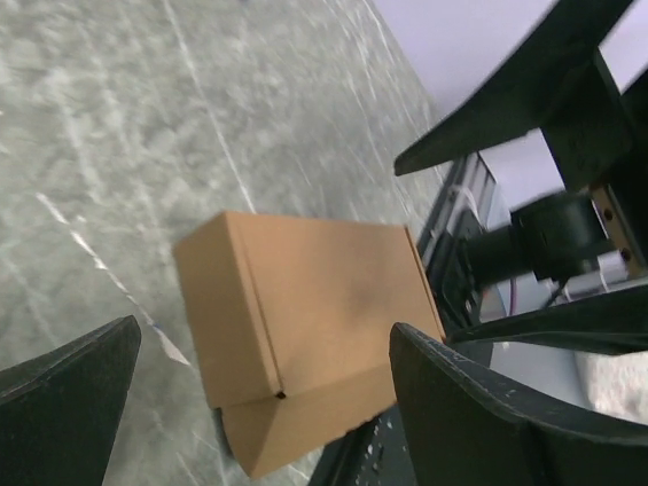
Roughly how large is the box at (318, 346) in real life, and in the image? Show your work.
Physical size ≈ 13.0 cm
Opposite edges: (277, 217), (346, 431)
Size in the image = √((346 - 277)² + (431 - 217)²) = 225 px
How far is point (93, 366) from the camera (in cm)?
11.5
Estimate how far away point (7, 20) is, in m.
0.23
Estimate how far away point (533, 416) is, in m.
0.07
